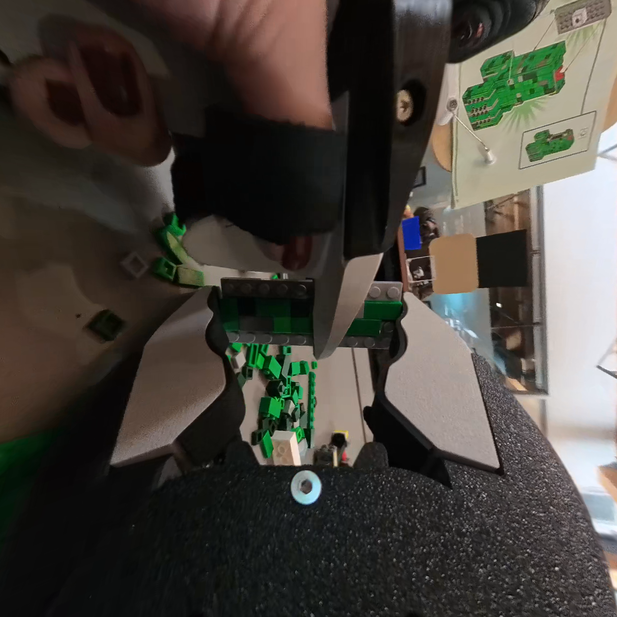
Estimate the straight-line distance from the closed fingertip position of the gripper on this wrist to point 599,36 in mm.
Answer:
427

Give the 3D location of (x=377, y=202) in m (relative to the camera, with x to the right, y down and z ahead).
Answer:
(0.019, -0.029, 0.072)

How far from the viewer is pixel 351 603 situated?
3.7 centimetres

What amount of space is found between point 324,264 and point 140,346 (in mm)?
78

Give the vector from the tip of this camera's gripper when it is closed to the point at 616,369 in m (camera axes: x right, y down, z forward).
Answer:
(3.618, 0.728, 2.894)

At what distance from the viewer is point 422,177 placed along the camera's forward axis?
2316 mm

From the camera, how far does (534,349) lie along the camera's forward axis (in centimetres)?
335.1

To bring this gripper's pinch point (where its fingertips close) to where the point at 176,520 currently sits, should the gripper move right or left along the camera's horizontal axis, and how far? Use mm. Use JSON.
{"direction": "left", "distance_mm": 23}

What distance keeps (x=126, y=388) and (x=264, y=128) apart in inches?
2.97

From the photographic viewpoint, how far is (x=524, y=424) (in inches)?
2.55

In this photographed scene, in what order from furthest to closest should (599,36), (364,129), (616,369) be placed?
(616,369) → (599,36) → (364,129)

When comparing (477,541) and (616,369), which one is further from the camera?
(616,369)

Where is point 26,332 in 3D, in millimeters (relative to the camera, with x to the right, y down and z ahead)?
(-77, 6, 71)

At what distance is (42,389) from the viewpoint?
0.073 meters

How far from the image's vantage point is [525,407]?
11.455 feet

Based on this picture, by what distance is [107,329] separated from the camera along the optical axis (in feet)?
0.289

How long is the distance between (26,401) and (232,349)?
0.288ft

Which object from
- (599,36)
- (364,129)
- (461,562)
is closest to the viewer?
(461,562)

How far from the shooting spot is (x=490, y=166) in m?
0.327

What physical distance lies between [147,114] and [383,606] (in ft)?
0.342

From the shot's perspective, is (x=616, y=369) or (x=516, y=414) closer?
(x=516, y=414)

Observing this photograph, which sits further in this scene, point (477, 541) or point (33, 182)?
point (33, 182)

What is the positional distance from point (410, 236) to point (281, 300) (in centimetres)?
177.1

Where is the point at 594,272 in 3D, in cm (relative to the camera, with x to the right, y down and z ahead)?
(323.7, -40.2, 292.8)

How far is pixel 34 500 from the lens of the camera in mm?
51

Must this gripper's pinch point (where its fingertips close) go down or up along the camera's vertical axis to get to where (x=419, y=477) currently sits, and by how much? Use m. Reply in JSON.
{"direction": "down", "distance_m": 0.043}

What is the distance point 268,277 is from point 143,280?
10.5 centimetres
